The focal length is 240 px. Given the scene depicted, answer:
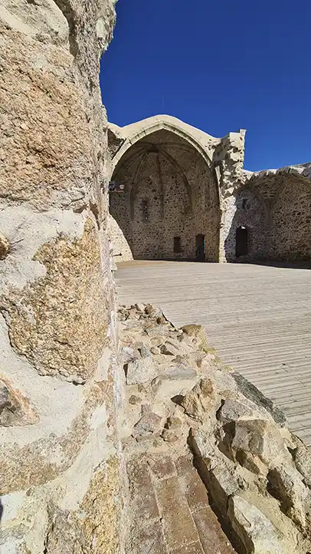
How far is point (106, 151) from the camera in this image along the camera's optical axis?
1846 mm

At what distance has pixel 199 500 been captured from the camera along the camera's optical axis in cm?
99

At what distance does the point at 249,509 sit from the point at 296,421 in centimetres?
111

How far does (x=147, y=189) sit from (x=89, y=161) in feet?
47.0

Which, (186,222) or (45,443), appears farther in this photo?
(186,222)

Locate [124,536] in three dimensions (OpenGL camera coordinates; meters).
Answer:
(-0.11, -0.90, -0.84)

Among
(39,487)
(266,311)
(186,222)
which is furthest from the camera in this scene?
(186,222)

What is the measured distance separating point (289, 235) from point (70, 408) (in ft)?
41.2

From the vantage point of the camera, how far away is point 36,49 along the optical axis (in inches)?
23.7

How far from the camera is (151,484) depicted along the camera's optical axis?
40.8 inches

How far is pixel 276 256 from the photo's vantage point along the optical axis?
39.5ft

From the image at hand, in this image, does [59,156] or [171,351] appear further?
[171,351]

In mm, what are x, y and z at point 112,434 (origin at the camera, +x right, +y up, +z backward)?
(-157, -572, -883)

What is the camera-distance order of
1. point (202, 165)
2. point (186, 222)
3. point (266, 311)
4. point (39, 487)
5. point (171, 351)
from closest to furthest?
point (39, 487) → point (171, 351) → point (266, 311) → point (202, 165) → point (186, 222)

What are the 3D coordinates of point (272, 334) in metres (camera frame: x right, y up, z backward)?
(1.55, -0.76, -3.23)

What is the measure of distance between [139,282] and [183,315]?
274cm

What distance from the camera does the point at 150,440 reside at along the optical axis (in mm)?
1252

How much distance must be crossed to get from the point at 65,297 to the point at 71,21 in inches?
31.7

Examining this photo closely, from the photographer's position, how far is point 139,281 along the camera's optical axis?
6527 millimetres

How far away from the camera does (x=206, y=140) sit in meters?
11.1

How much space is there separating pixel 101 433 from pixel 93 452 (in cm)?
7

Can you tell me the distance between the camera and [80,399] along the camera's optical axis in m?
0.71

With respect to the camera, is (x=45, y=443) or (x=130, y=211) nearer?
(x=45, y=443)
